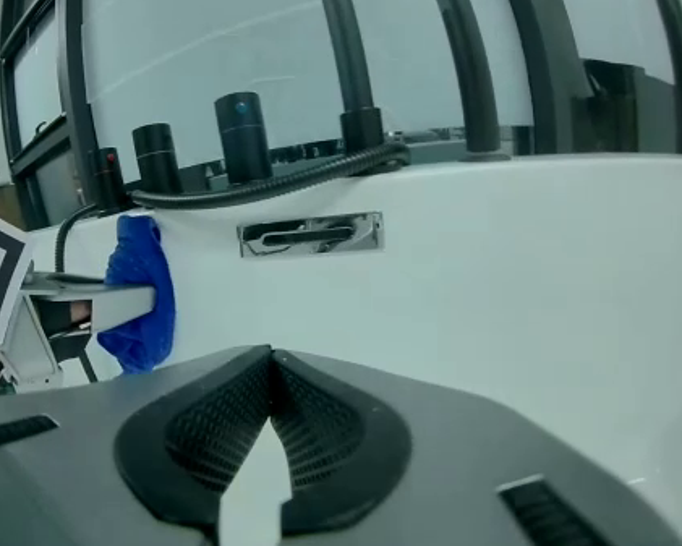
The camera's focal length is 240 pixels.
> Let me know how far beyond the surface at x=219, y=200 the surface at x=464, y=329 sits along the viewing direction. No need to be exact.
37 mm
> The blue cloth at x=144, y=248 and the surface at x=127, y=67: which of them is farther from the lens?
The surface at x=127, y=67
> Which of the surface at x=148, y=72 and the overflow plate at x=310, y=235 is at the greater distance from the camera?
The surface at x=148, y=72
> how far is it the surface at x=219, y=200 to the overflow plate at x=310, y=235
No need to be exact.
70 mm
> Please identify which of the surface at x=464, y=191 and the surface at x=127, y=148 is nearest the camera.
The surface at x=464, y=191
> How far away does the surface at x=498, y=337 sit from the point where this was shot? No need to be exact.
187 mm
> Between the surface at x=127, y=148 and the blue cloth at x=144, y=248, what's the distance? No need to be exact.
829 mm
